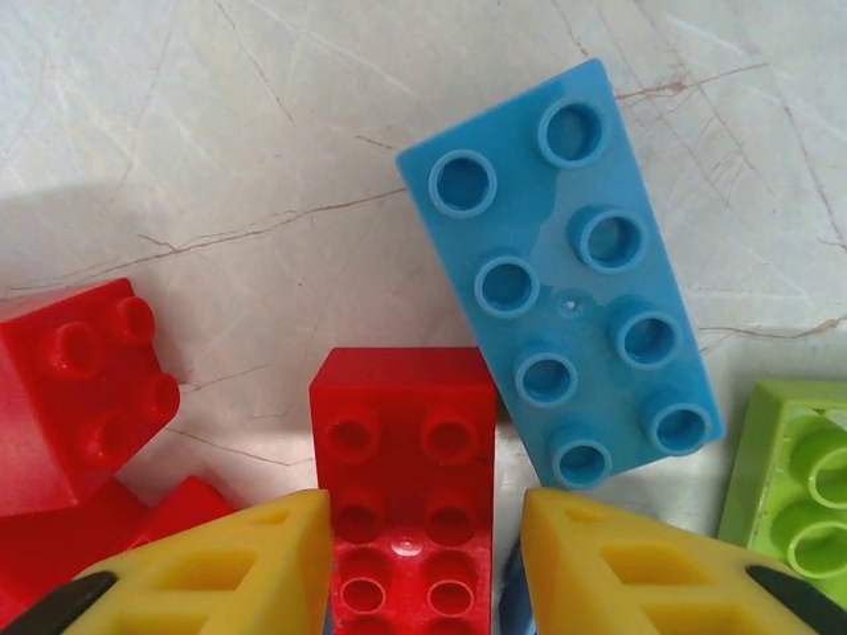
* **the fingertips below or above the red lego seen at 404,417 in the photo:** below
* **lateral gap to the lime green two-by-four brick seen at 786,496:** 0.068 m to the right
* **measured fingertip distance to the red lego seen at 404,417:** 0.020 m
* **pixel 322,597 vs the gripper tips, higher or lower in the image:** lower
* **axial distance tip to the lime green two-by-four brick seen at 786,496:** 0.005 m
